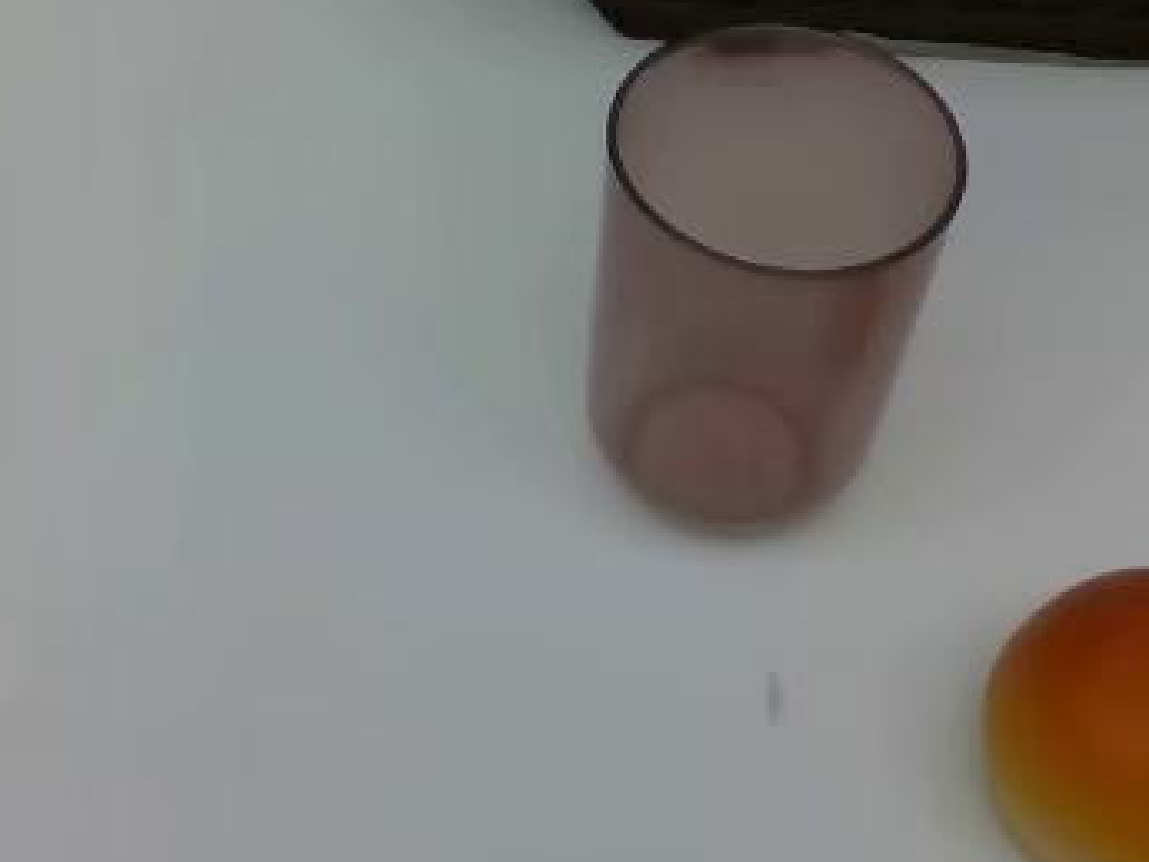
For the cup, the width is 64 mm.
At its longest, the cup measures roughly 107 mm.
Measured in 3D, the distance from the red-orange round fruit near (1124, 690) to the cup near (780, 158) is 129 mm.
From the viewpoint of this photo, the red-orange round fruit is 388 mm away.
